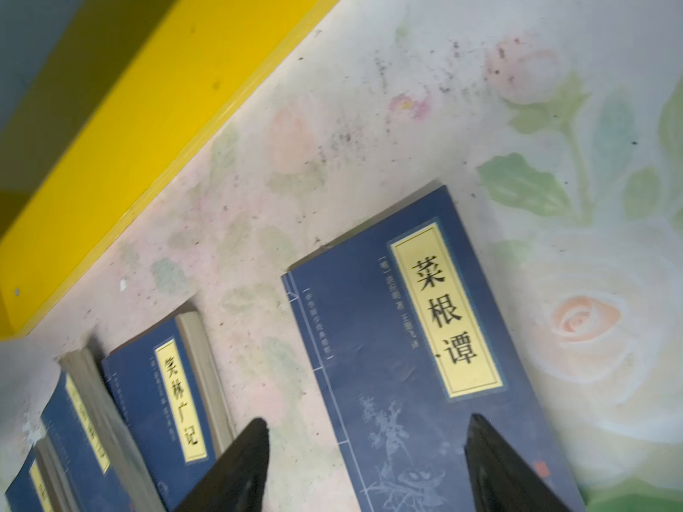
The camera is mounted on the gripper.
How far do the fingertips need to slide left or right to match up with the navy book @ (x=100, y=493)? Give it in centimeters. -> Roughly 25.4 centimeters left.
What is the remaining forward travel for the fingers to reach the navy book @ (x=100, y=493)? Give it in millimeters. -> The navy book @ (x=100, y=493) is 102 millimeters ahead.
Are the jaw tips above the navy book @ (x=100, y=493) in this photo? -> Yes.
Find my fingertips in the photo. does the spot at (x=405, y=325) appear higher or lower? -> The spot at (x=405, y=325) is higher in the photo.
